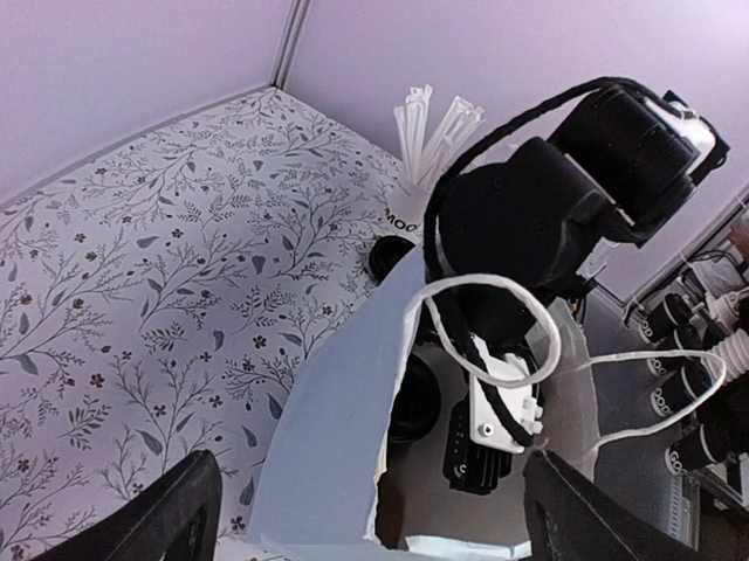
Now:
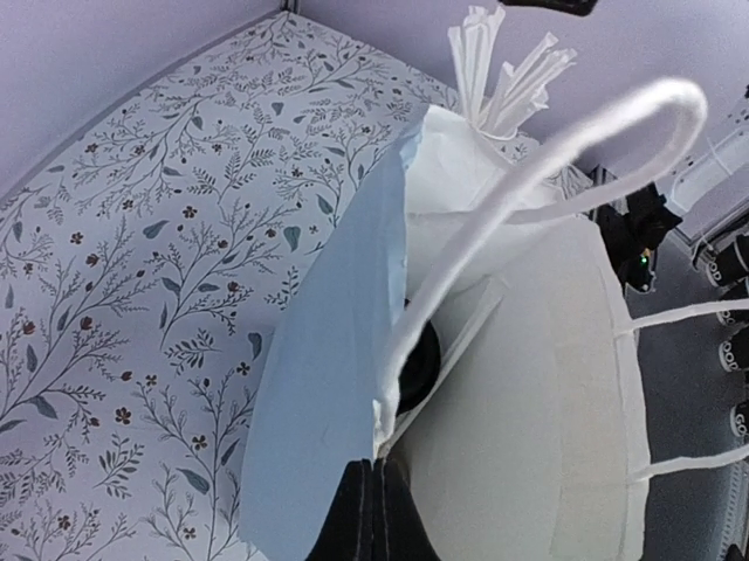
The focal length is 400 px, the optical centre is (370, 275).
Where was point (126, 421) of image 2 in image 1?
[99, 385]
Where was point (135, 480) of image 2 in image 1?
[97, 435]
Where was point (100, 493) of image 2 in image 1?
[62, 443]
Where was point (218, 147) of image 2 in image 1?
[206, 188]
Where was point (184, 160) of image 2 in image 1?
[177, 194]
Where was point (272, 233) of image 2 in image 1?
[242, 258]
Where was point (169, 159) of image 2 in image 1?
[164, 191]
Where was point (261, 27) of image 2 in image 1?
[252, 98]
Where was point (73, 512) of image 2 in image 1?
[34, 457]
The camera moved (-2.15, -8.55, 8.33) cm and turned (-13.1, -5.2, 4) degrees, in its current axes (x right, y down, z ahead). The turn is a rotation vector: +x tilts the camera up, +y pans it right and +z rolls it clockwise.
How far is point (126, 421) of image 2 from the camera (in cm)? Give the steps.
In image 1: (99, 385)
Lens distortion: too large to triangulate
Depth by eye ≈ 30.8 cm
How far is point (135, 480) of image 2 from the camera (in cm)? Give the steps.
In image 1: (97, 435)
Lens distortion: too large to triangulate
Depth by eye ≈ 28.6 cm
